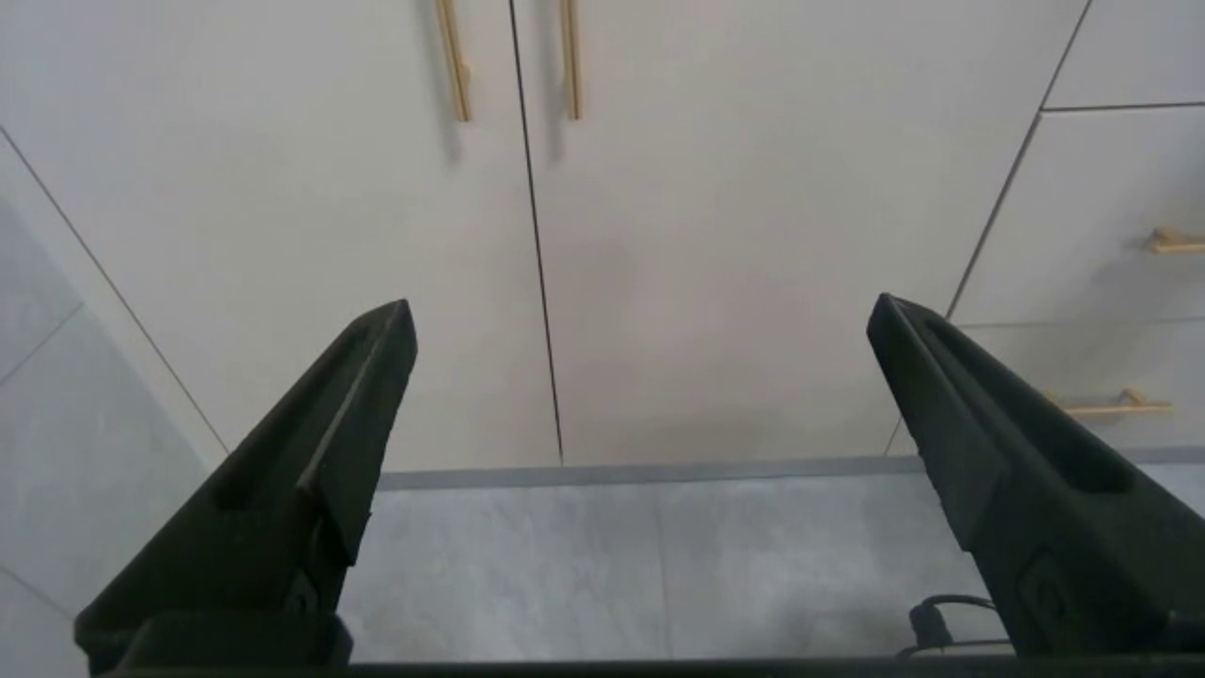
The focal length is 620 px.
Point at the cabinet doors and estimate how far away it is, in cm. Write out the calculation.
Position in the image: (755, 225)
Edges: (541, 232), (980, 232)
Span in the image = 980 - 541 = 439 px
True span ≈ 37.0 cm
Distance = focal length · true span / span in the image = 620 · 37.0 / 439 = 52.3 cm
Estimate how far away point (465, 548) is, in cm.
76.5
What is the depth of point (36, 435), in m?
0.49
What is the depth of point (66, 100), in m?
0.43
